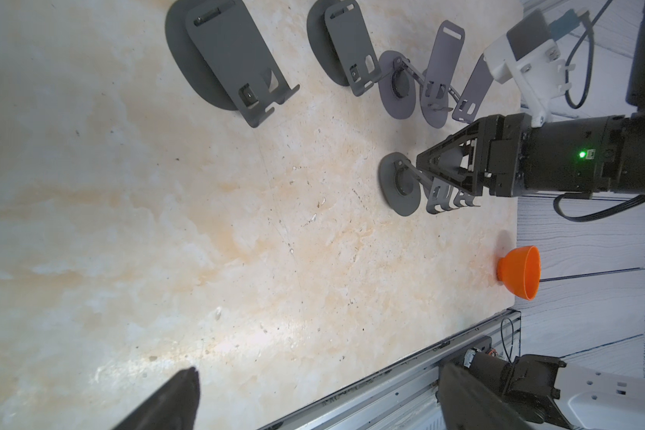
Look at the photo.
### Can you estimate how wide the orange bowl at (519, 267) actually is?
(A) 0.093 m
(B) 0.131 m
(A)

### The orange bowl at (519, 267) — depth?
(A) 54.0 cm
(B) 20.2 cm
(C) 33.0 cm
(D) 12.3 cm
(A)

